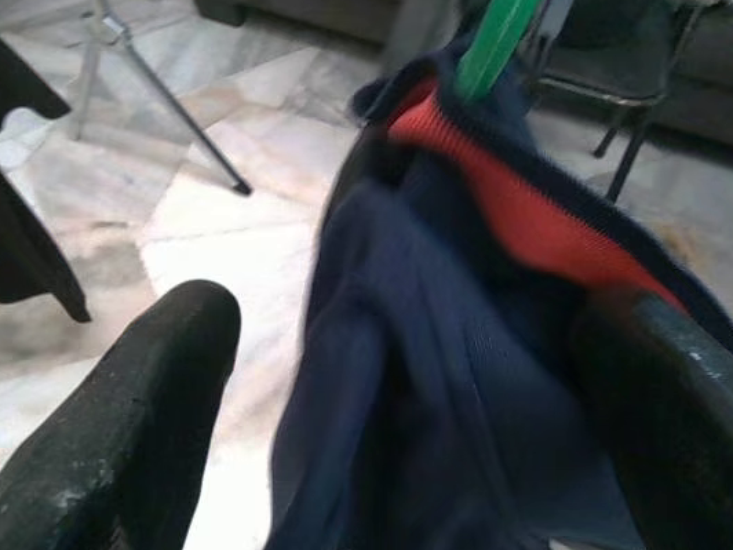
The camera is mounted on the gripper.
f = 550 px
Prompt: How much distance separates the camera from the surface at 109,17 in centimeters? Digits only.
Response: 91.4

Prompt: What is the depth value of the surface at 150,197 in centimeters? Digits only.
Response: 110.0

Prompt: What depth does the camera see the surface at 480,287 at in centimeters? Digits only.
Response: 9.9

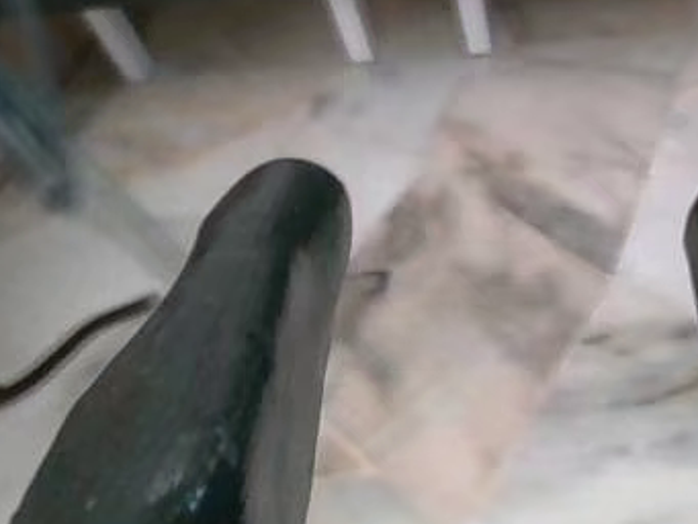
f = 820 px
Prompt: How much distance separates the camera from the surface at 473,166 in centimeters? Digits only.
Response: 102.8

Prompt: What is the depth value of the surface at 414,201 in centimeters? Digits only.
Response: 102.3

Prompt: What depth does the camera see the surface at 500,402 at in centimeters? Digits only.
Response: 83.2

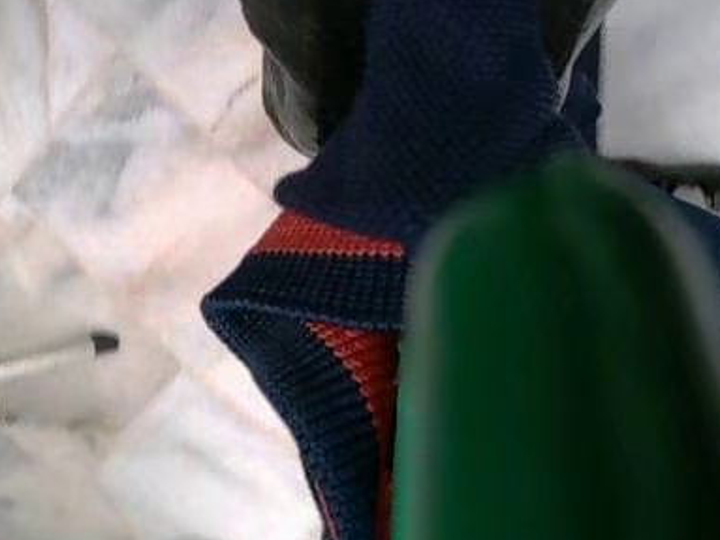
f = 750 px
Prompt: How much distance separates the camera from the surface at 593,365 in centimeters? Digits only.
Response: 7.0

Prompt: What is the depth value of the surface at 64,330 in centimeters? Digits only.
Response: 100.3

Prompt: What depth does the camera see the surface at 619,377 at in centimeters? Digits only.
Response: 7.0

